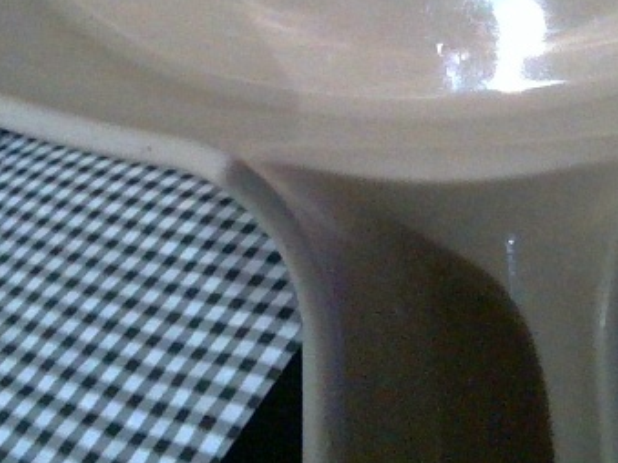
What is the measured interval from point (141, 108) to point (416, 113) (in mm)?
49

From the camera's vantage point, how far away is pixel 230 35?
5.66 inches

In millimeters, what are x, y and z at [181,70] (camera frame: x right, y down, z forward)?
(-25, -32, 143)

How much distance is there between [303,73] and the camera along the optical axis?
13.9 centimetres

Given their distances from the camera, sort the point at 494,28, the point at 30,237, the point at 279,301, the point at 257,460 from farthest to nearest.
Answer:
the point at 30,237 > the point at 279,301 > the point at 494,28 > the point at 257,460

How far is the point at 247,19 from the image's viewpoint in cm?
14.4

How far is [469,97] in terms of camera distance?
5.06 inches

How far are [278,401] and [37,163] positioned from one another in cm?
58.9

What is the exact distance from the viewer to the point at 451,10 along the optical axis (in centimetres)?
13.3

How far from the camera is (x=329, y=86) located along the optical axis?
0.137m

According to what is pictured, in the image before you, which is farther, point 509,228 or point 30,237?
point 30,237

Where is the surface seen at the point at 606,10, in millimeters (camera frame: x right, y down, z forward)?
(55, -41, 128)

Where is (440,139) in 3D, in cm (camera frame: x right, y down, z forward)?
(2.2, -1.5, 12.0)

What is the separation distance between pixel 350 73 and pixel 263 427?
3.15 inches

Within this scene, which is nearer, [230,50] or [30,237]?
[230,50]

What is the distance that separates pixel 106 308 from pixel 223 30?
38.0 cm

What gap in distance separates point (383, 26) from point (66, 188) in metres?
0.494

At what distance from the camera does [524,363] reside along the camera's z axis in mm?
76

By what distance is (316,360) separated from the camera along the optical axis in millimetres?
71

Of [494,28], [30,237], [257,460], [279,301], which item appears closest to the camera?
[257,460]

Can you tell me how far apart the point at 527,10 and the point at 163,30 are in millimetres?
72

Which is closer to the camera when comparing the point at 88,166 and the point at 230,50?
the point at 230,50

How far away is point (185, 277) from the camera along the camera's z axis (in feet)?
1.598
